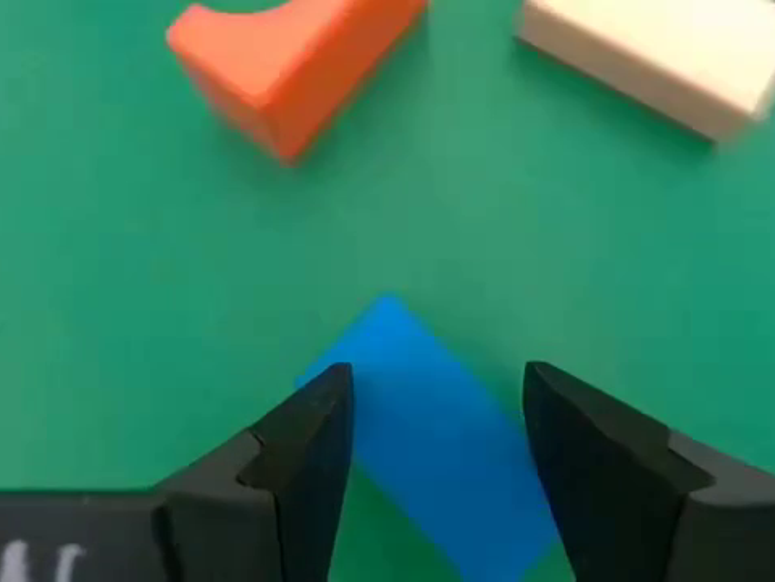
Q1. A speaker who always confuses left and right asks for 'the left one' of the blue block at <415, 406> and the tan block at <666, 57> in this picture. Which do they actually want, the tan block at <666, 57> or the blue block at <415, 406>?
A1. the tan block

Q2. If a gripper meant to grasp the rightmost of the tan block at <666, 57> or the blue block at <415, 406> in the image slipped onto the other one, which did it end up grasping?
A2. the blue block

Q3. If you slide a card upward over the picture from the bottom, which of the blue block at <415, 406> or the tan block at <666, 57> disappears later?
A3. the tan block

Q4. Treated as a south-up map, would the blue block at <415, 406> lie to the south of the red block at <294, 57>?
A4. no

